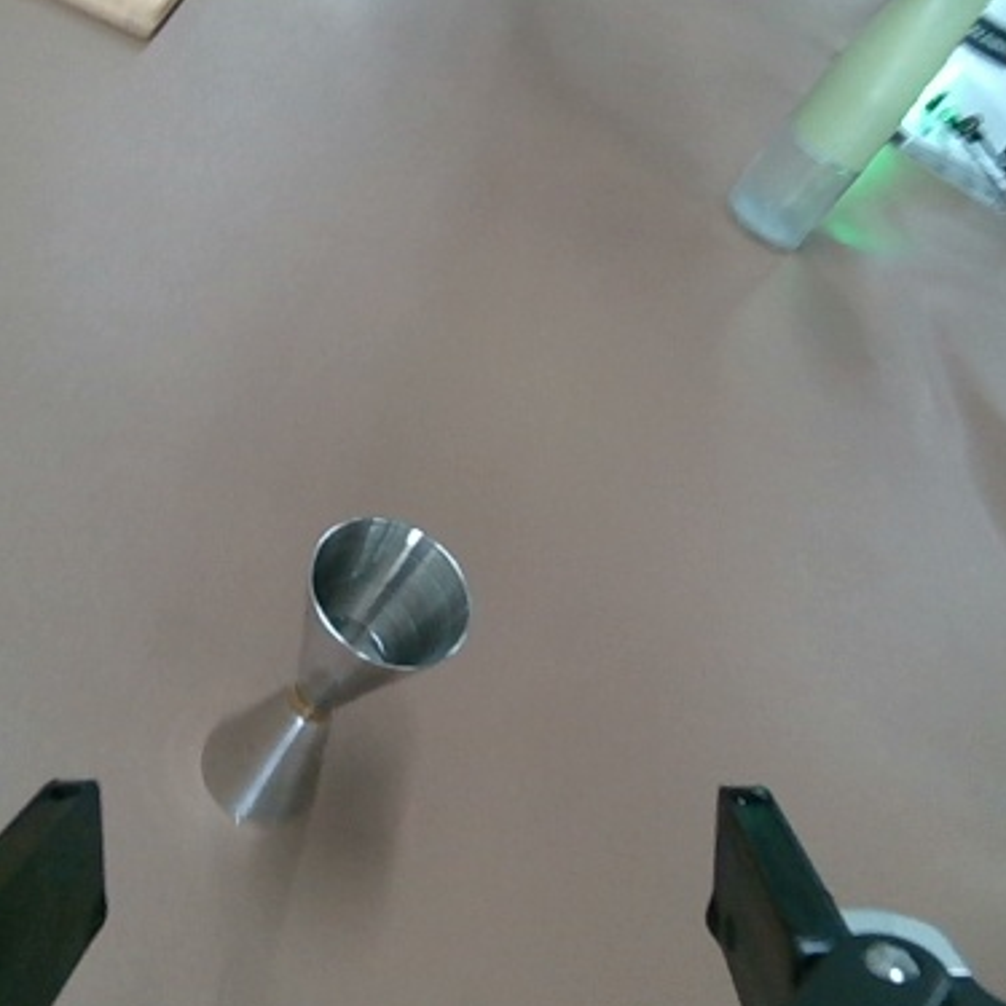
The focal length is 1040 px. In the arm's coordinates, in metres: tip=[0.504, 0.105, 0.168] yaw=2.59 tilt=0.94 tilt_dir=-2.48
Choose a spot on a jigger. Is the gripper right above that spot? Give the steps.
Jigger: at (390, 599)
Spot straight below the gripper: below the picture
Gap right in the picture ≈ 0.025 m
Gap up in the picture ≈ 0.097 m
Picture right, in the arm's axes = (cos(yaw), sin(yaw)) = (cos(2.59), sin(2.59)) = (-0.852, 0.524)
Picture up, in the arm's axes = (-sin(yaw), cos(yaw)) = (-0.524, -0.852)
Move = gap right × picture right + gap up × picture up = 0.025 × (-0.852, 0.524) + 0.097 × (-0.524, -0.852) = (-0.072, -0.070) m
Goal = tip + move = (0.504, 0.105) + (-0.072, -0.070) = (0.432, 0.035) m
Length of the move = √((-0.072)² + (-0.070)²) = 0.100 m
Lined up (within 0.02 m)? 0.100 ≥ 0.02, so no
